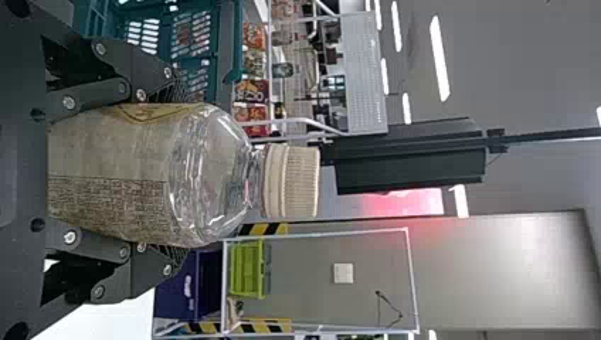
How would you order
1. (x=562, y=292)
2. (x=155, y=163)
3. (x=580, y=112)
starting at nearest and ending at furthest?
(x=155, y=163) → (x=562, y=292) → (x=580, y=112)

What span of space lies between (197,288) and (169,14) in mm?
1451

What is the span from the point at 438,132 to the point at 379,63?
452 mm

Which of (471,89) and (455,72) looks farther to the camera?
(455,72)

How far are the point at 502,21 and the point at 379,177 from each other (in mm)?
2739

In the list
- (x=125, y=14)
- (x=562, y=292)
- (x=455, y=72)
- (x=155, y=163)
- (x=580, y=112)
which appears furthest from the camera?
(x=455, y=72)

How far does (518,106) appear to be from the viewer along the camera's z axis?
104.63 inches

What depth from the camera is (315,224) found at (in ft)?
7.153

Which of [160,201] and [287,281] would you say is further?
[287,281]

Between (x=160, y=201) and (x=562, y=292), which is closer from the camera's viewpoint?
(x=160, y=201)

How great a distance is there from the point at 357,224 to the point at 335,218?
16.2 cm

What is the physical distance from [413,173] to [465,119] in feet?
1.311

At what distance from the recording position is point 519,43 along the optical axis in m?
2.803

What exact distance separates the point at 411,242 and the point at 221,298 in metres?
1.276

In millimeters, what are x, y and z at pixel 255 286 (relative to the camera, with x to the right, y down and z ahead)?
(-294, 707, 1834)

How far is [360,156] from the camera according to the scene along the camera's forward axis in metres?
1.443

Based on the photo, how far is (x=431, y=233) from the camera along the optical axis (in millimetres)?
2033

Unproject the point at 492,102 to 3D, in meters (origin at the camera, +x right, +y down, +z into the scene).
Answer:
(1.857, -0.654, 3.027)

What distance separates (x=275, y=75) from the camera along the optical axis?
1.446 meters

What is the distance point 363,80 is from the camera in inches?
61.20

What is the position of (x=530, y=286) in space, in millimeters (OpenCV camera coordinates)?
(1379, 723, 1863)

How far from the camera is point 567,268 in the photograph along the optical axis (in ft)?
6.087

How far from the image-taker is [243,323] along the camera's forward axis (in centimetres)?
198.8
